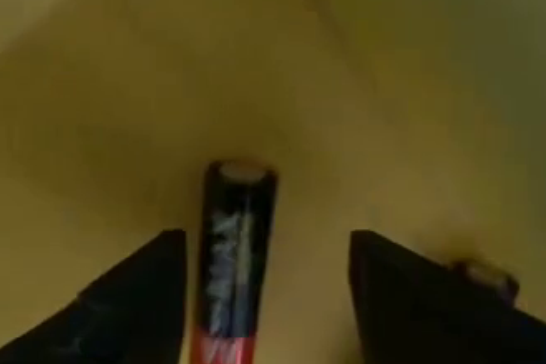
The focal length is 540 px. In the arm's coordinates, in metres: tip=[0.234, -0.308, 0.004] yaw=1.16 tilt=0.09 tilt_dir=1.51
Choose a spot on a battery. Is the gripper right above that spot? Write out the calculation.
Battery: pixel (239, 180)
Spot straight below the gripper: (261, 239)
Error right in the image ≈ -0.005 m
Error up in the image ≈ 0.013 m
Image right, in the arm's axes = (cos(yaw), sin(yaw)) = (cos(1.16), sin(1.16)) = (0.399, 0.917)
Image up, in the arm's axes = (-sin(yaw), cos(yaw)) = (-0.917, 0.399)
Move = error right × image right + error up × image up = -0.005 × (0.399, 0.917) + 0.013 × (-0.917, 0.399) = (-0.014, 0.001) m
Target = tip + move = (0.234, -0.308) + (-0.014, 0.001) = (0.220, -0.307) m
Length of the move = √((-0.014)² + 0.001²) = 0.014 m
Lined up (within 0.02 m)? 0.014 < 0.02, so yes
